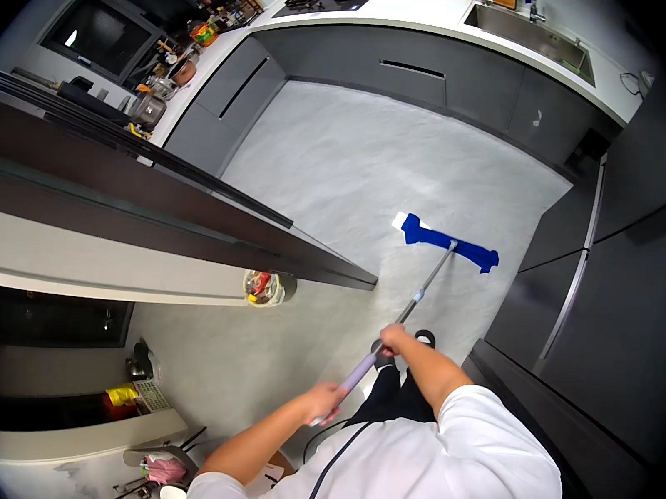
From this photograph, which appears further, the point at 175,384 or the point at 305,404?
the point at 175,384

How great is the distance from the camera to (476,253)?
1253mm

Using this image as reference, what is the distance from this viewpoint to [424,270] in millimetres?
1351

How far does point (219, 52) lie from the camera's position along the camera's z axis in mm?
1367

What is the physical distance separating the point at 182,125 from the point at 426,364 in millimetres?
2009

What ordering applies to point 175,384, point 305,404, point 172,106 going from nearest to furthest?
point 305,404 < point 172,106 < point 175,384

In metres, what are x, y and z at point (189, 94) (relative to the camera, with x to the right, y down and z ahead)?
(-1.011, -1.142, 1.380)

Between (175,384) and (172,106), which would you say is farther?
(175,384)

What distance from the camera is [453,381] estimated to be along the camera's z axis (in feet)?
1.221

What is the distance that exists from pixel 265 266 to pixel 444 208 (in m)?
1.232

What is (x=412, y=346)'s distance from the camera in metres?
0.537

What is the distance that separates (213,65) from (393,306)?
6.863 ft

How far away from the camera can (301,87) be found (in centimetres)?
187.0

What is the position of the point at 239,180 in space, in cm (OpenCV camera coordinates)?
(-72.8, -55.2, 186.5)

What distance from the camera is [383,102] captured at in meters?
1.605

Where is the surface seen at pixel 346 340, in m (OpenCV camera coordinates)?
(0.112, 0.738, 1.975)

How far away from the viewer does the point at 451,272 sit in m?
1.292

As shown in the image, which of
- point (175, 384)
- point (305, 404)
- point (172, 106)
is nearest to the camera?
point (305, 404)

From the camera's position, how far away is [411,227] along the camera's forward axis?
1405 mm

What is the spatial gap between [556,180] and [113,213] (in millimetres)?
1875

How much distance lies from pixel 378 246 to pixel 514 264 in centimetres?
80.2

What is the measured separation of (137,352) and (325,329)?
6.765ft
